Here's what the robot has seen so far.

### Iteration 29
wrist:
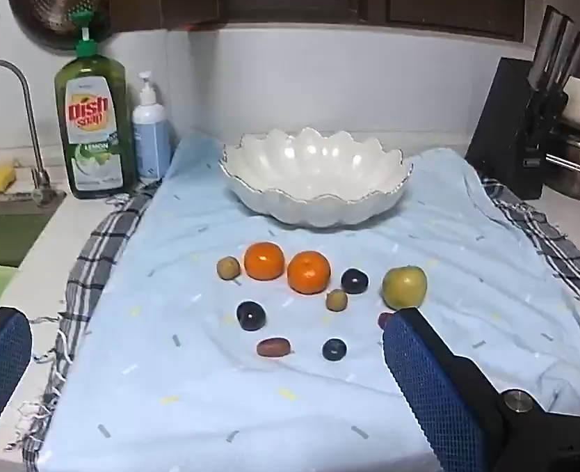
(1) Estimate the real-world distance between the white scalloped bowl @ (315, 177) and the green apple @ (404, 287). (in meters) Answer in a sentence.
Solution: The actual distance between the white scalloped bowl @ (315, 177) and the green apple @ (404, 287) is close to 0.332 m.
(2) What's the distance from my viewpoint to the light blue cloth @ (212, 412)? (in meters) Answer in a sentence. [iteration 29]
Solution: Along the camera's viewing axis, the light blue cloth @ (212, 412) is 0.311 m out.
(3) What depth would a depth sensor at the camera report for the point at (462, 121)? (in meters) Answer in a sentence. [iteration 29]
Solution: The z-distance from the camera to the point at (462, 121) is 0.809 m.

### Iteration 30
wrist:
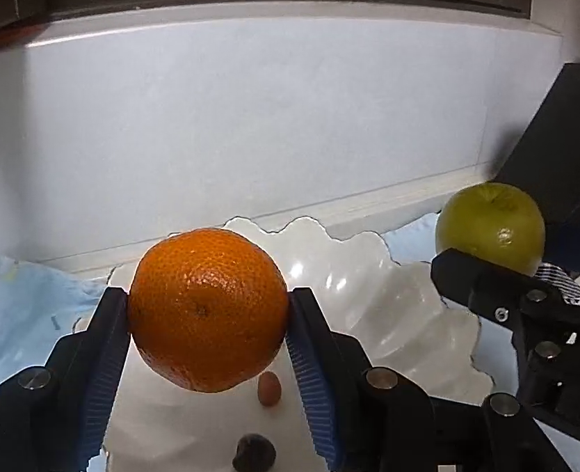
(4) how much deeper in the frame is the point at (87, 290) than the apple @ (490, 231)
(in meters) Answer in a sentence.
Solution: Seen from the camera, the point at (87, 290) lies further off than the apple @ (490, 231) by about 0.190 m.
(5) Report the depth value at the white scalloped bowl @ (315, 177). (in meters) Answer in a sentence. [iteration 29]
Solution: The white scalloped bowl @ (315, 177) appears at a camera distance of 0.707 m.
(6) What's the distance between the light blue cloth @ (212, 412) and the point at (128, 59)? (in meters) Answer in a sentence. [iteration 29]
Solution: The Euclidean distance from the light blue cloth @ (212, 412) to the point at (128, 59) measures 0.582 m.
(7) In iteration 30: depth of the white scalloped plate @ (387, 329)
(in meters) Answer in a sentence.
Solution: The white scalloped plate @ (387, 329) has a depth from the camera of 0.347 m.
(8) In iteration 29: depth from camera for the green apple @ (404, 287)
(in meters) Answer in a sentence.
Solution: From where the picture was taken, the green apple @ (404, 287) is about 0.419 m away.
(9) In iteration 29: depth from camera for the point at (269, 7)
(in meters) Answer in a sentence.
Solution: From the lens, the point at (269, 7) is about 0.760 m away.
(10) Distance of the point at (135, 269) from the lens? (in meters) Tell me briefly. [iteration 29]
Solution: The point at (135, 269) sits 0.469 m from the camera.
